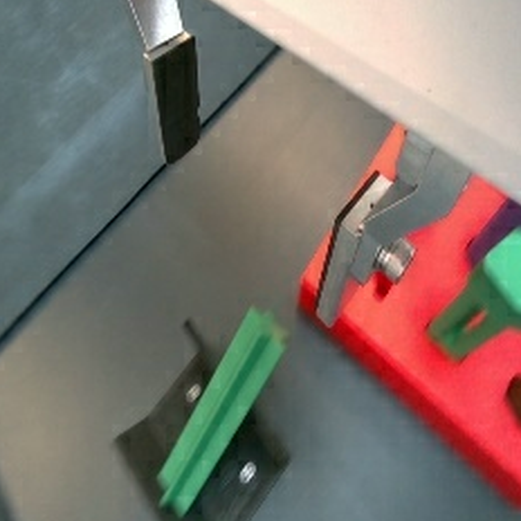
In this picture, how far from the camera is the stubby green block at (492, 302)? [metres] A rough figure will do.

Approx. 0.21 metres

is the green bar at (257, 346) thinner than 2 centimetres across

No

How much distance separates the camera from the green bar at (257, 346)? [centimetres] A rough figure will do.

Approx. 25 centimetres

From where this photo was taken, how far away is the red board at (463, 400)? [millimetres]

Approx. 280 millimetres

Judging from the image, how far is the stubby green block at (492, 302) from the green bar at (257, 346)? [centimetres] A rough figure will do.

Approx. 15 centimetres

